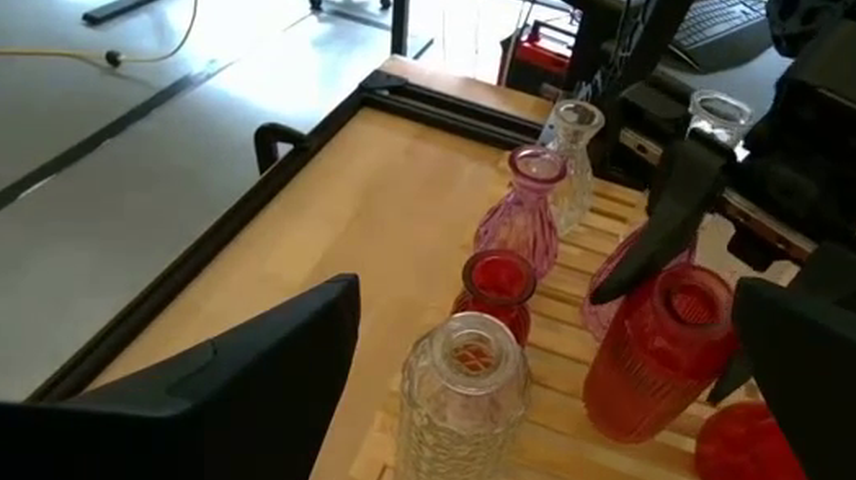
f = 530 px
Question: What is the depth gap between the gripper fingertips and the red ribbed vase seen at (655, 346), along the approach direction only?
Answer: Approximately 3.7 inches.

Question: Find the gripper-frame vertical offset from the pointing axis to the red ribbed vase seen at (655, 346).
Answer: 3.1 inches down.

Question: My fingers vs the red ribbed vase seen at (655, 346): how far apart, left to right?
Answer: 2.3 inches to the right.

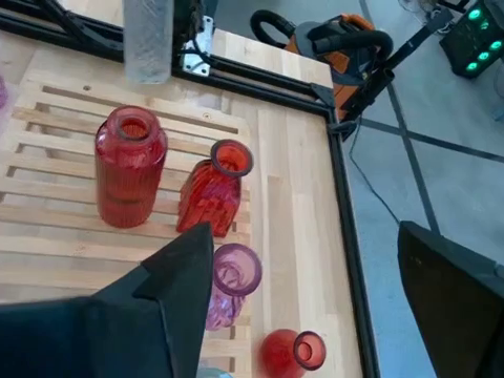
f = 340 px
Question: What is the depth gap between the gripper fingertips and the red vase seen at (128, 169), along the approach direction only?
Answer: Approximately 5.8 inches.

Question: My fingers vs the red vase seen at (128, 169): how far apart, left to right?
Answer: 4.6 inches to the left.

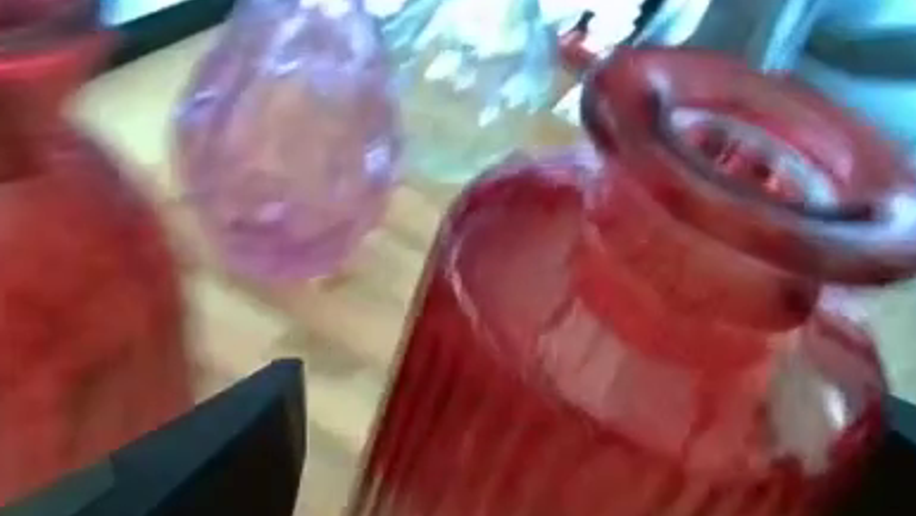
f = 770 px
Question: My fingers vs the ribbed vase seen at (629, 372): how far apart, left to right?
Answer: 0.2 inches to the right.

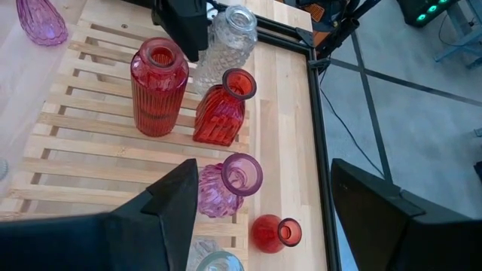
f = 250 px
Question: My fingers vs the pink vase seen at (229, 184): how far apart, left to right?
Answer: 0.8 inches to the left.

